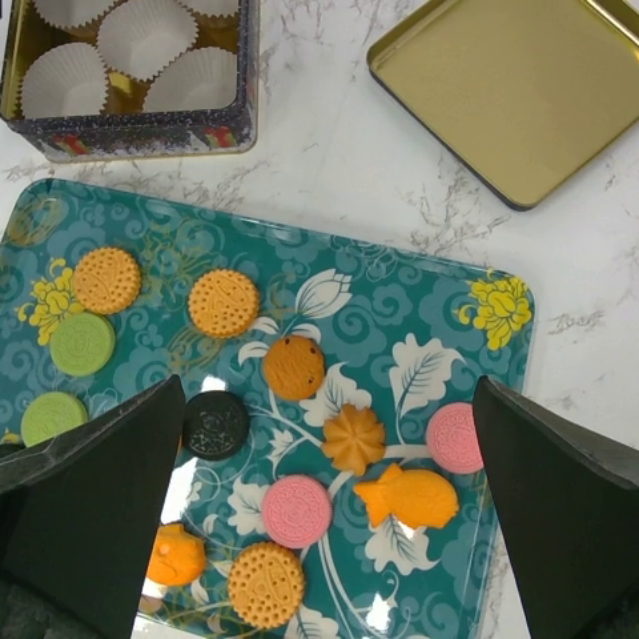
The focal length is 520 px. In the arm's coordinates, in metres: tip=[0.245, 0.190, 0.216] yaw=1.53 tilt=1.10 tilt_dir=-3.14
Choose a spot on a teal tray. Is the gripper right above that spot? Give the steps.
Teal tray: at (409, 326)
Spot straight below the gripper: (352, 421)
Gap right in the picture ≈ 0.038 m
Gap up in the picture ≈ 0.064 m
Picture right, in the arm's axes = (cos(yaw), sin(yaw)) = (cos(1.53), sin(1.53)) = (0.041, 0.999)
Picture up, in the arm's axes = (-sin(yaw), cos(yaw)) = (-0.999, 0.041)
Move = gap right · picture right + gap up · picture up = 0.038 · (0.041, 0.999) + 0.064 · (-0.999, 0.041) = (-0.062, 0.041) m
Goal = tip + move = (0.245, 0.190) + (-0.062, 0.041) = (0.183, 0.231) m
Distance to move = √((-0.062)² + 0.041²) = 0.074 m
Lined up (within 0.02 m)? 0.074 ≥ 0.02, so no
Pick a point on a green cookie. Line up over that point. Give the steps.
Green cookie: at (84, 338)
Spot straight below the gripper: (352, 421)
Gap right in the picture ≈ -0.184 m
Gap up in the picture ≈ 0.058 m
Picture right, in the arm's axes = (cos(yaw), sin(yaw)) = (cos(1.53), sin(1.53)) = (0.041, 0.999)
Picture up, in the arm's axes = (-sin(yaw), cos(yaw)) = (-0.999, 0.041)
Move = gap right · picture right + gap up · picture up = -0.184 · (0.041, 0.999) + 0.058 · (-0.999, 0.041) = (-0.065, -0.181) m
Goal = tip + move = (0.245, 0.190) + (-0.065, -0.181) = (0.180, 0.009) m
Distance to move = √((-0.065)² + (-0.181)²) = 0.192 m
Already lined up (within 0.02 m)? 0.192 ≥ 0.02, so no
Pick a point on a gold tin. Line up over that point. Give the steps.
Gold tin: at (527, 85)
Spot straight below the gripper: (352, 421)
Gap right in the picture ≈ 0.134 m
Gap up in the picture ≈ 0.246 m
Picture right, in the arm's axes = (cos(yaw), sin(yaw)) = (cos(1.53), sin(1.53)) = (0.041, 0.999)
Picture up, in the arm's axes = (-sin(yaw), cos(yaw)) = (-0.999, 0.041)
Move = gap right · picture right + gap up · picture up = 0.134 · (0.041, 0.999) + 0.246 · (-0.999, 0.041) = (-0.240, 0.144) m
Goal = tip + move = (0.245, 0.190) + (-0.240, 0.144) = (0.005, 0.334) m
Distance to move = √((-0.240)² + 0.144²) = 0.280 m
Already lined up (within 0.02 m)? 0.280 ≥ 0.02, so no
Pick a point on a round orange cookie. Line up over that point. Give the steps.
Round orange cookie: at (268, 578)
Spot straight below the gripper: (352, 421)
Gap right in the picture ≈ -0.053 m
Gap up in the picture ≈ -0.094 m
Picture right, in the arm's axes = (cos(yaw), sin(yaw)) = (cos(1.53), sin(1.53)) = (0.041, 0.999)
Picture up, in the arm's axes = (-sin(yaw), cos(yaw)) = (-0.999, 0.041)
Move = gap right · picture right + gap up · picture up = -0.053 · (0.041, 0.999) + (-0.094) · (-0.999, 0.041) = (0.092, -0.057) m
Goal = tip + move = (0.245, 0.190) + (0.092, -0.057) = (0.337, 0.133) m
Distance to move = √(0.092² + (-0.057)²) = 0.108 m
Already lined up (within 0.02 m)? 0.108 ≥ 0.02, so no
